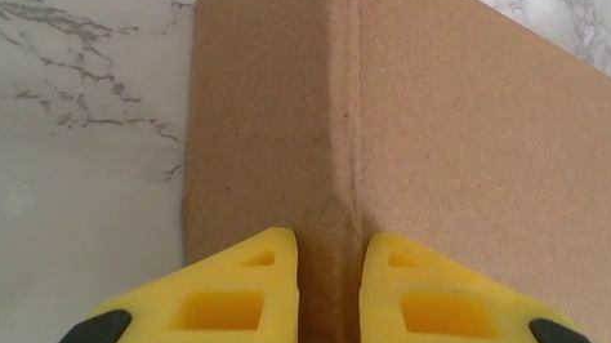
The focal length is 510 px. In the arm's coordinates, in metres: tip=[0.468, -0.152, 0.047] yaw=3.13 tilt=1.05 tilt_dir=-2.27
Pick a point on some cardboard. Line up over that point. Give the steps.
Cardboard: pixel (368, 101)
Going straight down, the gripper lands at: (204, 250)
Error right in the picture ≈ 0.000 m
Error up in the picture ≈ 0.030 m
Picture right, in the arm's axes = (cos(yaw), sin(yaw)) = (cos(3.13), sin(3.13)) = (-1.000, 0.012)
Picture up, in the arm's axes = (-sin(yaw), cos(yaw)) = (-0.012, -1.000)
Move = error right · picture right + error up · picture up = 0.000 · (-1.000, 0.012) + 0.030 · (-0.012, -1.000) = (0.000, -0.030) m
New position = tip + move = (0.468, -0.152) + (0.000, -0.030) = (0.468, -0.182) m
Length of the move = √(0.000² + (-0.030)²) = 0.030 m
Already lined up (within 0.02 m)? 0.030 ≥ 0.02, so no
